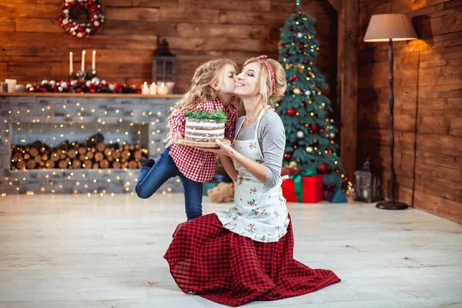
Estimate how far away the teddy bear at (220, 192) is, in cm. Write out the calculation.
Opposite edges: (207, 192), (233, 192)
Real span ≈ 25.2 cm
Span in pixels = 233 − 207 = 26 px
Focal length ≈ 630 px
Depth = focal length × real span ÷ span in pixels = 630 × 25.2 ÷ 26 = 610.6 cm
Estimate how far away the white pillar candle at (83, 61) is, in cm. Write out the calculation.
Opposite edges: (83, 49), (82, 72)
Real span ≈ 23.3 cm
Span in pixels = √((83 − 82)² + (72 − 49)²) = 23 px
Depth = focal length × real span ÷ span in pixels = 630 × 23.3 ÷ 23 = 638.2 cm
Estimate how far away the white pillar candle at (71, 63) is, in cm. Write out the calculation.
Opposite edges: (71, 51), (71, 75)
Real span ≈ 25.1 cm
Span in pixels = 75 − 51 = 24 px
Depth = focal length × real span ÷ span in pixels = 630 × 25.1 ÷ 24 = 658.9 cm
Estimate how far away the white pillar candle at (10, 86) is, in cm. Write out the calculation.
Opposite edges: (10, 79), (10, 93)
Real span ≈ 14.0 cm
Span in pixels = 93 − 79 = 14 px
Depth = focal length × real span ÷ span in pixels = 630 × 14.0 ÷ 14 = 630.0 cm
